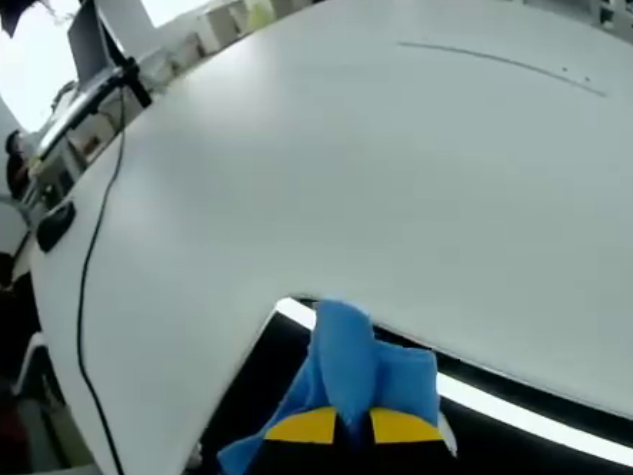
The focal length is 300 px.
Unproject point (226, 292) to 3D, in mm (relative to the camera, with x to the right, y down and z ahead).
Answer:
(-57, 34, 183)

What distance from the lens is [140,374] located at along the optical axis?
6.54 inches

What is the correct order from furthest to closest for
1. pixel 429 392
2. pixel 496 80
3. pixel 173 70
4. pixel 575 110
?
pixel 173 70 > pixel 496 80 > pixel 575 110 > pixel 429 392

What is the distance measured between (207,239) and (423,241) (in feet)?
0.50

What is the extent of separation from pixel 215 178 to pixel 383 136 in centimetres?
15.1

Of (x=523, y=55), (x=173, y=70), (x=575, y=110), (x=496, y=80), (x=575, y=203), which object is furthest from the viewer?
(x=173, y=70)

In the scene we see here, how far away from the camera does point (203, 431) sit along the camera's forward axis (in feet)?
0.43

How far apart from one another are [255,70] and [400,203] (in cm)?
37.4

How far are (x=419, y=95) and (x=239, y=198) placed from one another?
0.634 ft

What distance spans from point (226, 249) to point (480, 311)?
16.5cm

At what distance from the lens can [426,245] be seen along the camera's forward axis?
16.3cm

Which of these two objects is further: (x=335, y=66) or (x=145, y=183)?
(x=335, y=66)

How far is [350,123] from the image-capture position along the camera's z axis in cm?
25.3

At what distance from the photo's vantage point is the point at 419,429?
0.08m

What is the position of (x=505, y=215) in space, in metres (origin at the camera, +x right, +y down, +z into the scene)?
(0.114, -0.017, 0.159)

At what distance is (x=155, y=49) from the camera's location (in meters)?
3.33

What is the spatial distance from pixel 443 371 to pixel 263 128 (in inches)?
10.50

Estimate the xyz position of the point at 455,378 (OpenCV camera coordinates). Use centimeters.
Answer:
(6.2, 6.2, 11.4)

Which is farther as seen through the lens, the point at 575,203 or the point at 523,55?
the point at 523,55

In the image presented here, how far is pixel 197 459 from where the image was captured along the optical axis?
0.12m

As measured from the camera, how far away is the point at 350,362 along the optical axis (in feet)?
0.36

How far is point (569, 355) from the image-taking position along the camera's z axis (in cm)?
10.2

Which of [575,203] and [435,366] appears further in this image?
[575,203]
